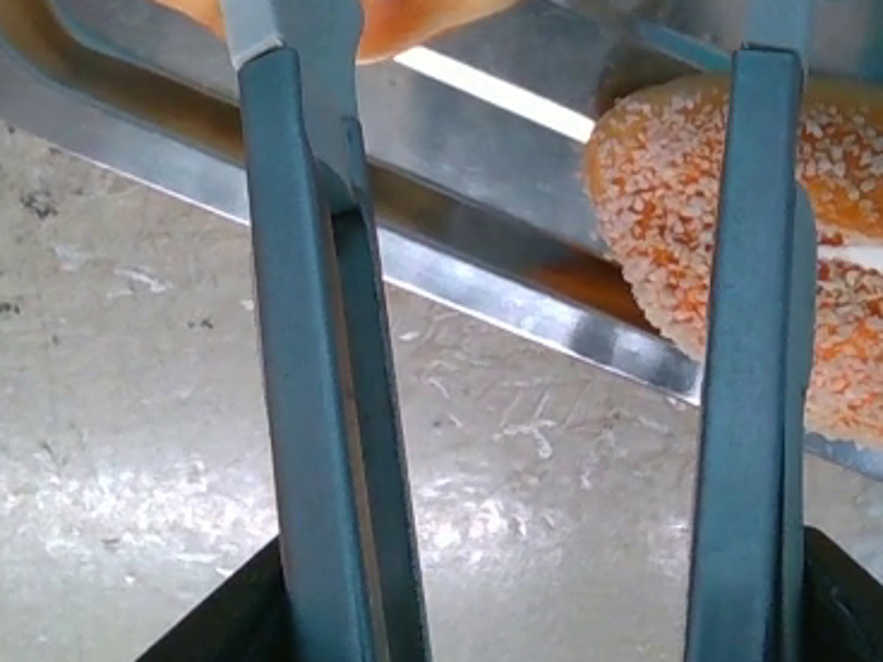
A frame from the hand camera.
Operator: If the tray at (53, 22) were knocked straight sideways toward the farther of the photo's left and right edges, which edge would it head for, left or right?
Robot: right
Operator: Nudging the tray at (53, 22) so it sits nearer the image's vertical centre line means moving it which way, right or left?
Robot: right
